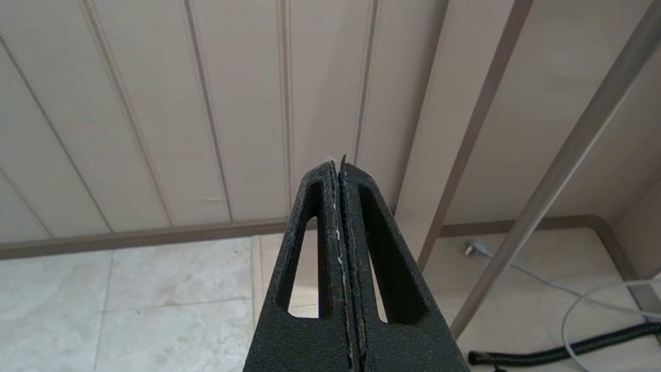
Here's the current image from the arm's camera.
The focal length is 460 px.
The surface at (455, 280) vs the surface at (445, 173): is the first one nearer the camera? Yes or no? no
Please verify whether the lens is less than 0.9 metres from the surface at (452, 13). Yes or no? yes
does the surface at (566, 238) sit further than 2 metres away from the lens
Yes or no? no
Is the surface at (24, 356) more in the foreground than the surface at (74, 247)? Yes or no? yes
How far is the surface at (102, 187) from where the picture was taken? Depth: 0.814 metres.
